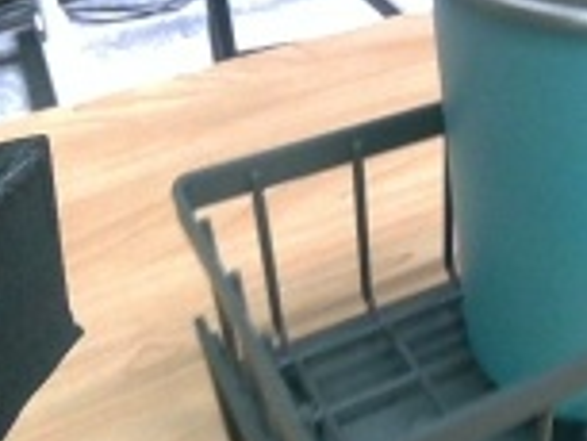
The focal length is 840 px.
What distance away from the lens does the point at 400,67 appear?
440 millimetres

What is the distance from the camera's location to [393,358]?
0.232m

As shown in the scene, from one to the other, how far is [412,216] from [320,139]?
0.452ft

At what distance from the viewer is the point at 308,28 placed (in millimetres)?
1754

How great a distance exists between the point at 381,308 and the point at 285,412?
4.27 inches

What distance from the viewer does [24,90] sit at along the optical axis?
1705 mm

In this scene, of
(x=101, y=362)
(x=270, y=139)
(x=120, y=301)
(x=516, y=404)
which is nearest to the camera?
(x=516, y=404)

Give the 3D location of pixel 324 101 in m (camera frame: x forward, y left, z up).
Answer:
(0.419, -0.016, 0.060)

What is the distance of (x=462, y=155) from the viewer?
0.575ft

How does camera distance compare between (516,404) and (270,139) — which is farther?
(270,139)

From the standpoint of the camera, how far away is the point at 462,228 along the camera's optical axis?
0.636 feet

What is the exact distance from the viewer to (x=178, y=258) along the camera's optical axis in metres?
0.337

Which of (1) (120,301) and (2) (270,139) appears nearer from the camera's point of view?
(1) (120,301)

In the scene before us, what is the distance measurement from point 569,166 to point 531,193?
1.2 cm

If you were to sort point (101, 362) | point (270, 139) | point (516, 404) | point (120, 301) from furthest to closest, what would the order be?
point (270, 139), point (120, 301), point (101, 362), point (516, 404)

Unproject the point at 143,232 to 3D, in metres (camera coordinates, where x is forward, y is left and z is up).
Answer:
(0.354, 0.061, -0.004)

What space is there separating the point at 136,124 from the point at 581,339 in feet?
0.940

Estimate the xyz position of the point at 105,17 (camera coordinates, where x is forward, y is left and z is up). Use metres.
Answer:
(1.885, 0.417, 0.459)

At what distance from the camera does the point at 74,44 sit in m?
1.794

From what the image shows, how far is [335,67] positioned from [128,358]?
0.212 m

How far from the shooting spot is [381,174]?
1.200ft

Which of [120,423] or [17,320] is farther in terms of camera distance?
[120,423]
